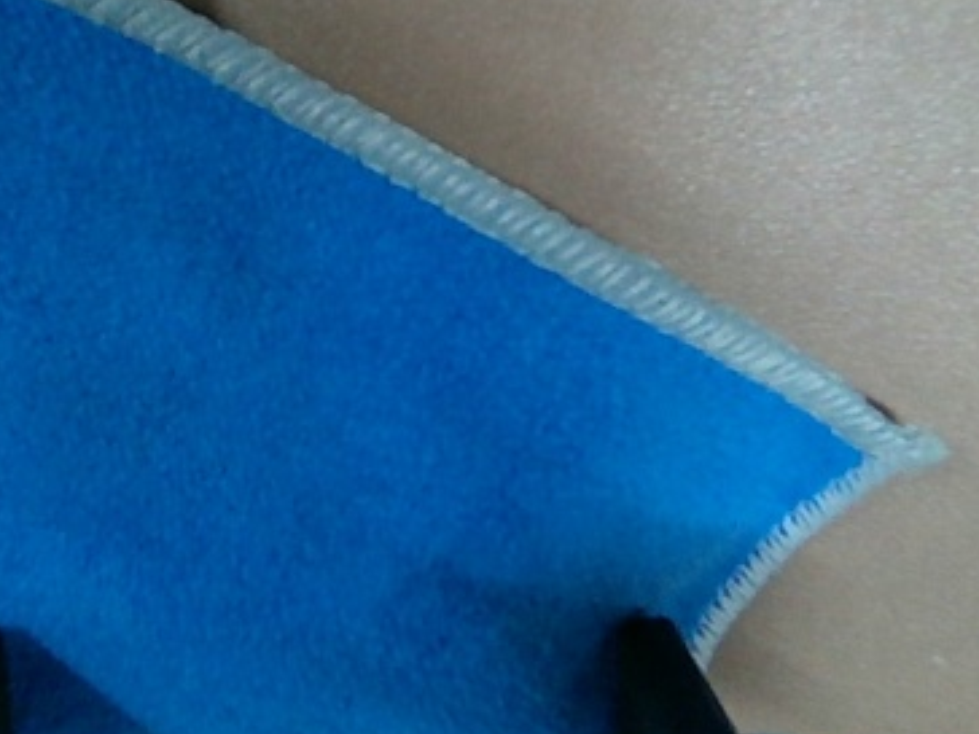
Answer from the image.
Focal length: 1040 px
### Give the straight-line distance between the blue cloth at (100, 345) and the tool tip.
Something like 0.062 m.

